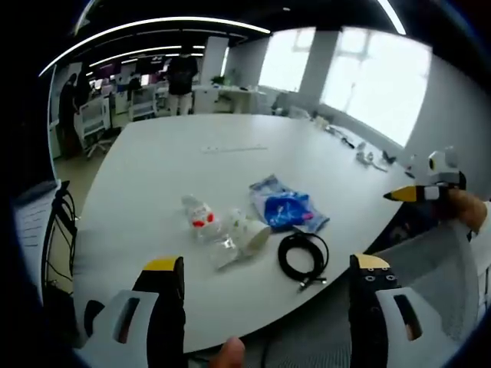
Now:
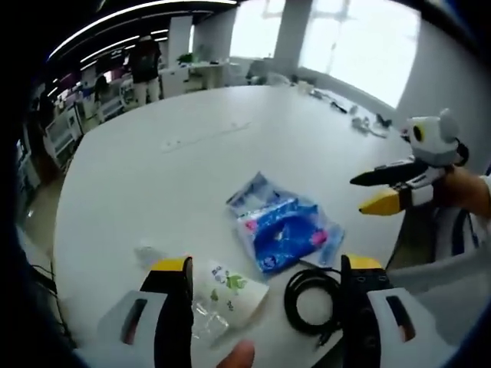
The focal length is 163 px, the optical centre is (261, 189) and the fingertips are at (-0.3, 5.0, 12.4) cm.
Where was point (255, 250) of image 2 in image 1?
[264, 211]
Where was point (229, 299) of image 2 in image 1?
[246, 225]
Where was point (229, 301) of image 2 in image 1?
[245, 226]
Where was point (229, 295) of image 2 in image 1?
[246, 223]
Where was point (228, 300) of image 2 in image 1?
[245, 226]
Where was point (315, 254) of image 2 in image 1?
[303, 226]
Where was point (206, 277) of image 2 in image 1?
[233, 214]
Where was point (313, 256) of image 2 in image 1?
[302, 227]
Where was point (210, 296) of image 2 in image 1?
[233, 224]
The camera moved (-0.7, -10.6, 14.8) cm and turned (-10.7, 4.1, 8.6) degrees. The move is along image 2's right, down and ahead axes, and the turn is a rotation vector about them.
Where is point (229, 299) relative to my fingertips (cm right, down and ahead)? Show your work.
In image 1: (246, 225)
Lens distortion: too large to triangulate
Depth by eye ≈ 14.8 cm
Right of the camera ≈ -3.5 cm
Down from the camera ≈ 12.1 cm
Offset = (right, down, depth) - fingertips = (-3.5, 12.1, 14.8) - (-0.3, 5.0, 12.4) = (-3.2, 7.1, 2.4) cm
Between the fingers? no
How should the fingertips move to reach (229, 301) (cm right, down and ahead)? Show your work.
In image 1: (245, 226)
Lens distortion: too large to triangulate
Depth by eye ≈ 14.7 cm
Right of the camera ≈ -3.6 cm
Down from the camera ≈ 12.4 cm
Offset = (right, down, depth) - fingertips = (-3.6, 12.4, 14.7) - (-0.3, 5.0, 12.4) = (-3.3, 7.4, 2.3) cm
Between the fingers? no
